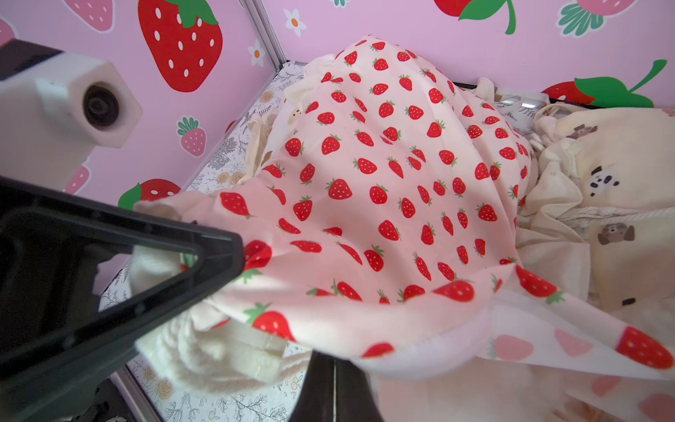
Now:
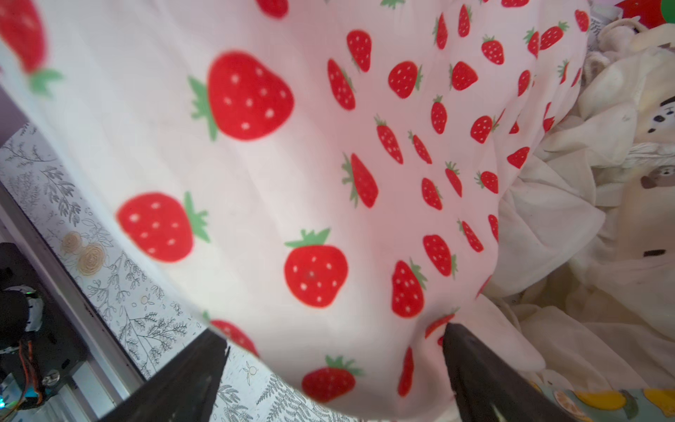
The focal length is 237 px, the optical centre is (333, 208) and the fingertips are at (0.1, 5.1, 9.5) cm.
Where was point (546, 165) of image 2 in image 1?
[527, 230]
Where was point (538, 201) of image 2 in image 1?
[536, 259]
